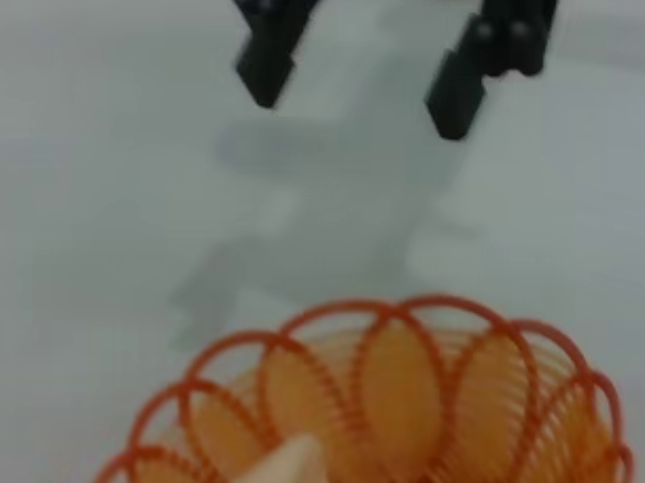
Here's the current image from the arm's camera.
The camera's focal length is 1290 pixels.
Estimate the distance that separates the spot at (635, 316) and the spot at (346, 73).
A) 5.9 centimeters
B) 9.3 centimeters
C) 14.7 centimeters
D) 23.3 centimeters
D)
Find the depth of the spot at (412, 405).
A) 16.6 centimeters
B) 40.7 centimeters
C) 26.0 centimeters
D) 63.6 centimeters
B)
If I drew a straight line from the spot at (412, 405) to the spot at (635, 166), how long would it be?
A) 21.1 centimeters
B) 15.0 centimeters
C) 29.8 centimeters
A)
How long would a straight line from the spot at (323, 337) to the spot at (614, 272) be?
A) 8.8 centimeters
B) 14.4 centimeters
B)
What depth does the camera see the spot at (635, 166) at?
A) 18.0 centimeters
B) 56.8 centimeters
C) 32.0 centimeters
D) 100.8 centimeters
B)
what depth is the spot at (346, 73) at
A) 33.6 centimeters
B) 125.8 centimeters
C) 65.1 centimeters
C)
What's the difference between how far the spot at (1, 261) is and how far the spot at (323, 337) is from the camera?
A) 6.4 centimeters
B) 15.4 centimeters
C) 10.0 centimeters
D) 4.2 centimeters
C)
